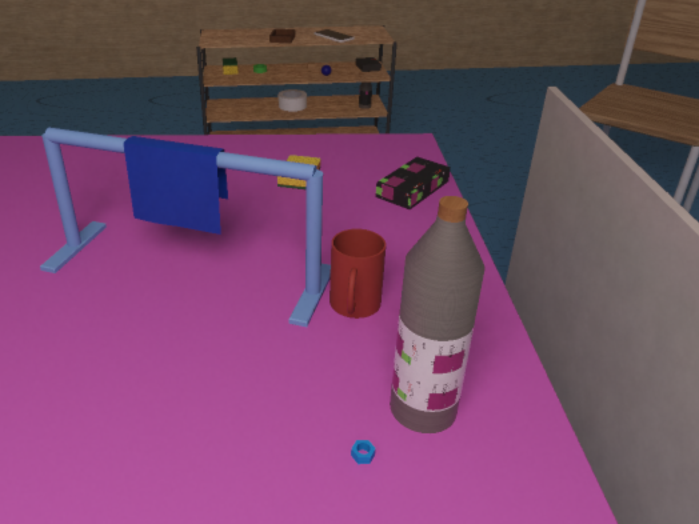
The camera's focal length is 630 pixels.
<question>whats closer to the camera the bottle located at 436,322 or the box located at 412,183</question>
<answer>bottle</answer>
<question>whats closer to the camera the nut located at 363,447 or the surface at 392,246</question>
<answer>nut located at 363,447</answer>
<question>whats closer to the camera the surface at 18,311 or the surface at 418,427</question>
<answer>surface at 418,427</answer>
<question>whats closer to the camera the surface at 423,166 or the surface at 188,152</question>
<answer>surface at 188,152</answer>
